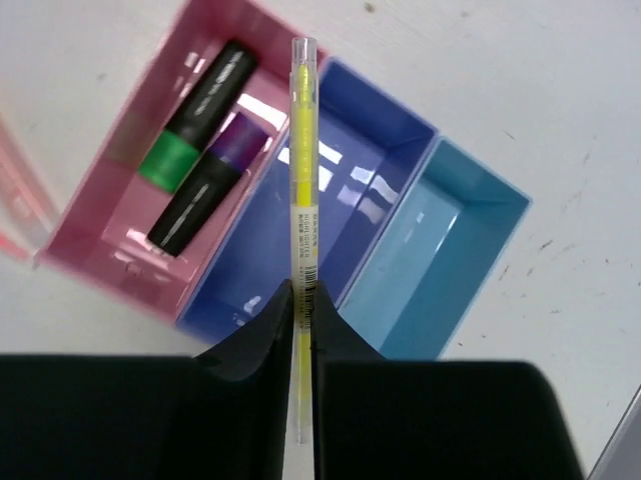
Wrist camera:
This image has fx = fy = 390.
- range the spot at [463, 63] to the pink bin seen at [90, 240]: 28.8 centimetres
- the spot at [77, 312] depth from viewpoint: 26.5 centimetres
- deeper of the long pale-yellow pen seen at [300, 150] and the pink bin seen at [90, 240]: the pink bin
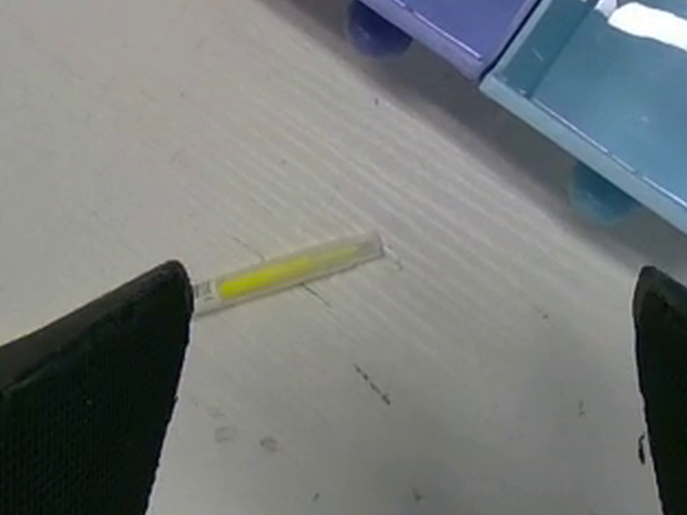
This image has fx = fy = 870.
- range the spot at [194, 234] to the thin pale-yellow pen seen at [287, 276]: 3.4 centimetres
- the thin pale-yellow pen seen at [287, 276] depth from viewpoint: 28.1 centimetres
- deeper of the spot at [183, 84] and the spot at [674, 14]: the spot at [183, 84]
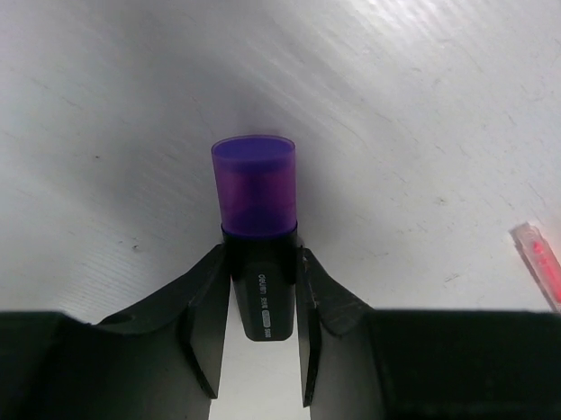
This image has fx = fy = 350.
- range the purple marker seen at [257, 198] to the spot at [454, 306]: 13.0 centimetres
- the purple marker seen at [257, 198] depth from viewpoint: 11.4 centimetres
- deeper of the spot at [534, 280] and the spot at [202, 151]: the spot at [534, 280]
